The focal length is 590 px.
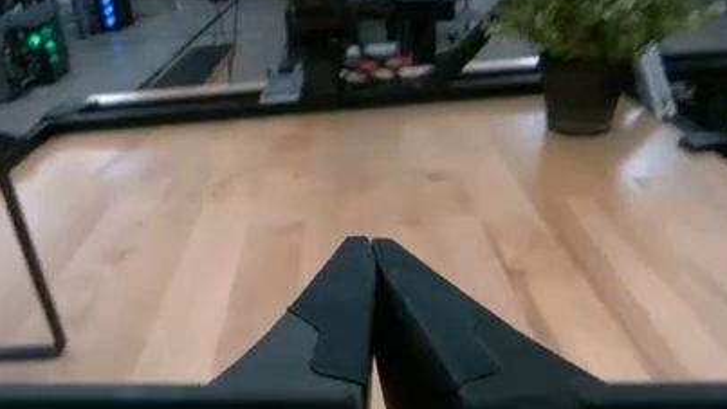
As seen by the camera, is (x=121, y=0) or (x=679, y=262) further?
(x=121, y=0)

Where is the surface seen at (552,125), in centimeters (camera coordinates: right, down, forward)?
(19.7, -8.4, 62.4)

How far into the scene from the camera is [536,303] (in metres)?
0.37

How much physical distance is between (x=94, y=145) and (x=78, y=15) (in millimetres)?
4662

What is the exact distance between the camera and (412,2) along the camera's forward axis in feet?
3.82

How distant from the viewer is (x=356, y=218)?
486 mm

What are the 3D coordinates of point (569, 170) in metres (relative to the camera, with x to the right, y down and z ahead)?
(0.185, -0.032, 0.542)

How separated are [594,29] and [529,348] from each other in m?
0.53

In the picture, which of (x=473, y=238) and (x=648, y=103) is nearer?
(x=473, y=238)

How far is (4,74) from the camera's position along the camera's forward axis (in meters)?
3.98

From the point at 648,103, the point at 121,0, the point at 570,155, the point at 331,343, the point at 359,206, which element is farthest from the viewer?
the point at 121,0

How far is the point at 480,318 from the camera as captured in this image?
7.5cm

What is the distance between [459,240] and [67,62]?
15.456 feet

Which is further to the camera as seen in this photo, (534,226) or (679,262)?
(534,226)

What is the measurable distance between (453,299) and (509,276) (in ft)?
1.10

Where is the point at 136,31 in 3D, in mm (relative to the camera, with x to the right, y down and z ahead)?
(-2021, -1537, 4964)

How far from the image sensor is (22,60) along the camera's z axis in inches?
160.08

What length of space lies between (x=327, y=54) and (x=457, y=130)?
0.20m

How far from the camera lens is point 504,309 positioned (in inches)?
14.64

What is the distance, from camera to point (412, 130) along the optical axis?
66.0 centimetres

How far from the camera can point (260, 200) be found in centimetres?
53.0

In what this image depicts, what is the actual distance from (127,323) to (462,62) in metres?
0.51

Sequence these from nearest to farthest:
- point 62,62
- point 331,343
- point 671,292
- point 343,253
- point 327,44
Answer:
point 331,343 → point 343,253 → point 671,292 → point 327,44 → point 62,62
